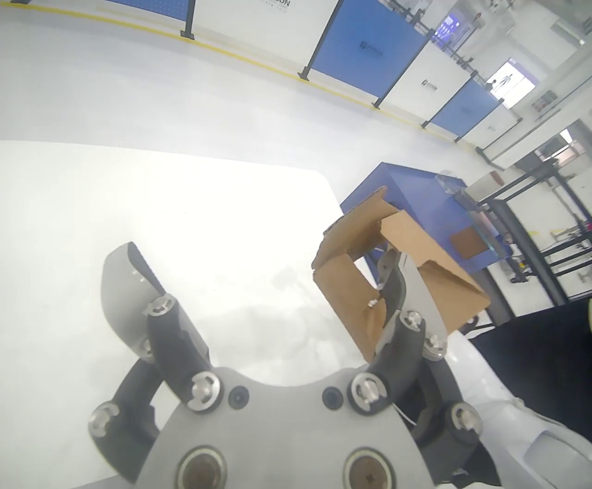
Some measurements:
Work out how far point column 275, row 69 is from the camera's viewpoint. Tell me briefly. Roughly 9.1 feet.
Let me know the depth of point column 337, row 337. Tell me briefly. 1.6 feet, roughly.
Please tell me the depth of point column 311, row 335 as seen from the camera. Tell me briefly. Close to 1.6 feet.
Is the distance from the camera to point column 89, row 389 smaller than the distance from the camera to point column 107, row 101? Yes
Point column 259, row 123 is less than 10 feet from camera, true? Yes
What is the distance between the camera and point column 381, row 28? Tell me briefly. Maybe 8.5 feet.
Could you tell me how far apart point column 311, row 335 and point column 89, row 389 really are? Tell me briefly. That's roughly 1.2 feet.
